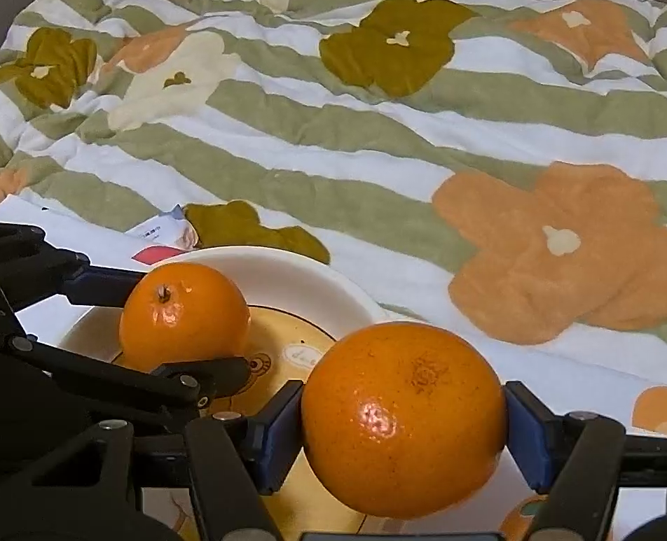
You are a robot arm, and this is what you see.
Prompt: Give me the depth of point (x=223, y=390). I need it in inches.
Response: 8.1

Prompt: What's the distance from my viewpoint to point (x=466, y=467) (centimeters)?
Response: 11.0

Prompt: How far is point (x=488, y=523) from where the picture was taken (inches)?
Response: 7.3

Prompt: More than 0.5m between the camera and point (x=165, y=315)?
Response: no

